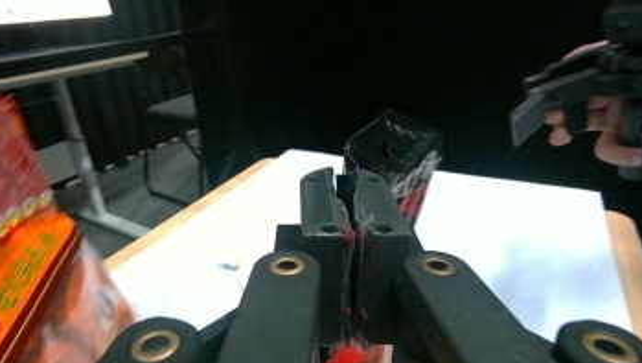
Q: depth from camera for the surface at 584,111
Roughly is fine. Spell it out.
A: three hundred thirty-four millimetres
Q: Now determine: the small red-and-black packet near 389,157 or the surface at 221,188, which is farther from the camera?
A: the surface at 221,188
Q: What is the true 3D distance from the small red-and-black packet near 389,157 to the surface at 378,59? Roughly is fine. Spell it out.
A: one thousand one hundred forty-one millimetres
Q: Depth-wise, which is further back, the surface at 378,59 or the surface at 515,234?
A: the surface at 378,59
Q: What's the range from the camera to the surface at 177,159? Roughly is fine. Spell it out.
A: two thousand four hundred thirty-two millimetres
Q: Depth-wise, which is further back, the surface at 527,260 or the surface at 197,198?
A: the surface at 197,198
